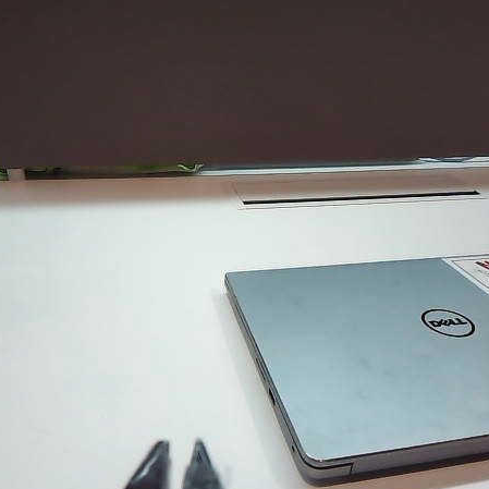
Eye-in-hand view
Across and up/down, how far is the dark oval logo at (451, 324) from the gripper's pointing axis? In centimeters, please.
Right 18.6 centimeters; down 15.9 centimeters.
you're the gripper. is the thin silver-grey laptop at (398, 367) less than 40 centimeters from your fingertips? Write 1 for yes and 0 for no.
1
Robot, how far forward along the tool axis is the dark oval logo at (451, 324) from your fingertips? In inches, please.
10.4 inches.
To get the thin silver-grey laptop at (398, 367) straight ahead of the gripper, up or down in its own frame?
Down.
